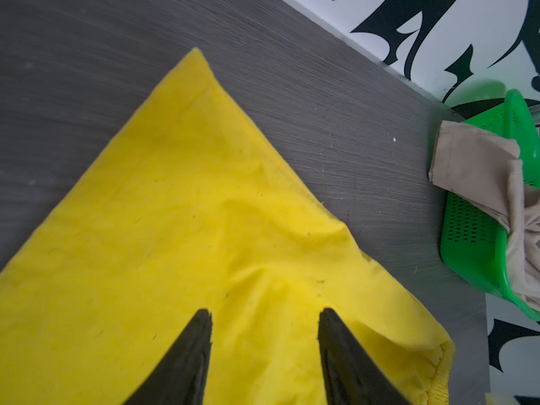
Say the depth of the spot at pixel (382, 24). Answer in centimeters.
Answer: 34.1 centimeters
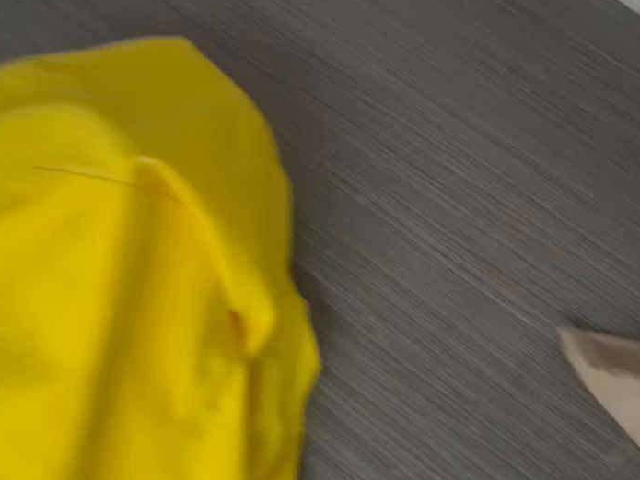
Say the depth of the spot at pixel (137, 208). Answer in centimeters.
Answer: 23.4 centimeters
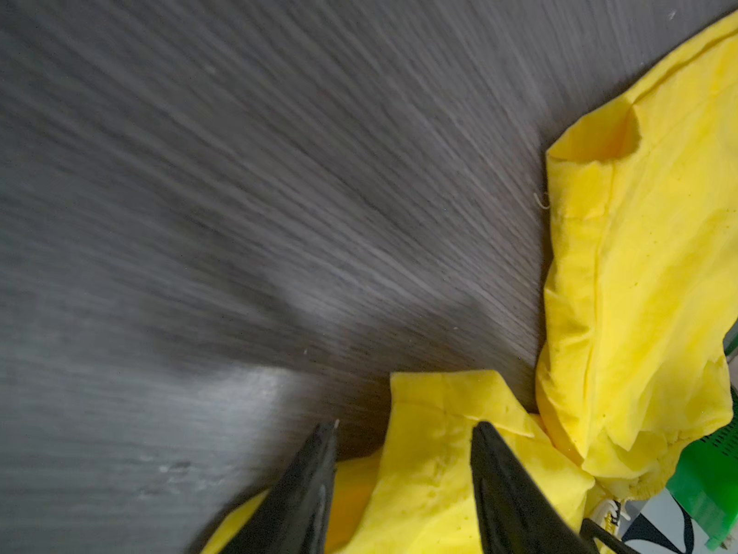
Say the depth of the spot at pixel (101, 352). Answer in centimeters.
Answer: 8.3 centimeters
